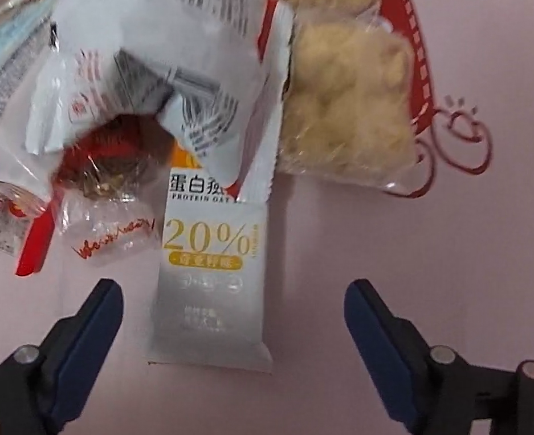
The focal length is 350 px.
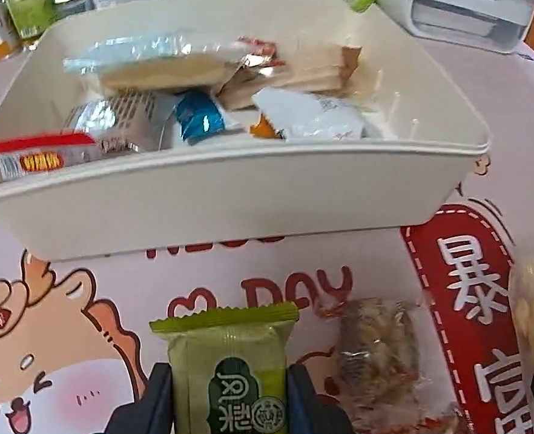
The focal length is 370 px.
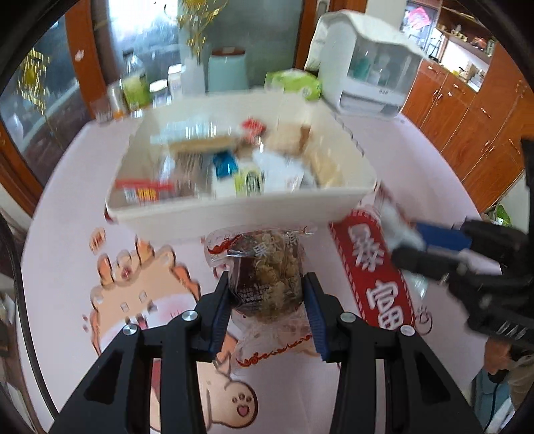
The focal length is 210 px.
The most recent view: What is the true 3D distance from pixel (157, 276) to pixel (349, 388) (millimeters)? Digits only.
245
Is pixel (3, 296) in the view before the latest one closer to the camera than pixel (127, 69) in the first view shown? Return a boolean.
false
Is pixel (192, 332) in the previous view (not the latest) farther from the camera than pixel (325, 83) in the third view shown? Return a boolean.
false
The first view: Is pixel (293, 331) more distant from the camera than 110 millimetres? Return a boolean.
true
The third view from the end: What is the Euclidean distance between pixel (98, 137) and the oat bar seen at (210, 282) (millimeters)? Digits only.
74
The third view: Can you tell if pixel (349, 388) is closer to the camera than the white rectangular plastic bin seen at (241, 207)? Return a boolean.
true
